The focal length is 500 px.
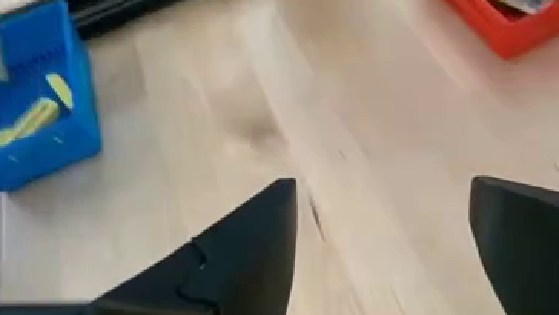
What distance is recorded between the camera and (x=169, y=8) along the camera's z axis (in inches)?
20.30

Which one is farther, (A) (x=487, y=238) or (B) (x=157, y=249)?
(B) (x=157, y=249)

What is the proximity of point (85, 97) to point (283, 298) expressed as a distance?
0.388m

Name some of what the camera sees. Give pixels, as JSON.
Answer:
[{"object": "tray", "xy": [9, 142]}]

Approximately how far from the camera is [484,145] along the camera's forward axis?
348 millimetres

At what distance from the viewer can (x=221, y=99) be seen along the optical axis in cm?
43.5

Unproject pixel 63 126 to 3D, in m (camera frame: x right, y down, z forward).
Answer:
(-0.161, -0.024, 0.398)

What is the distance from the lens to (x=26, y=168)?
420mm

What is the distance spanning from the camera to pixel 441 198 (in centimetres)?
33.7

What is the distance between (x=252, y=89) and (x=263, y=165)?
0.252 feet

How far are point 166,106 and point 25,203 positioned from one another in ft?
0.438

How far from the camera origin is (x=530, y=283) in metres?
0.081

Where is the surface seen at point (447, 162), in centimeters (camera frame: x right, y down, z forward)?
(12.1, 0.3, 35.0)

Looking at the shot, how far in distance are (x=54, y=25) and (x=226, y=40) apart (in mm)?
156

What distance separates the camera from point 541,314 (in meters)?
0.078

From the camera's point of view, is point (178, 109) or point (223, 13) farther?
point (223, 13)

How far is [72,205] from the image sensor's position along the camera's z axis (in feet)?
1.374
